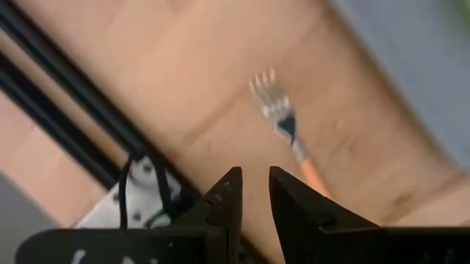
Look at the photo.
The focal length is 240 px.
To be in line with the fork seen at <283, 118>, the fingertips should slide 4 cm to the right.
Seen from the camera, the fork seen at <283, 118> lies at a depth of 24 cm.
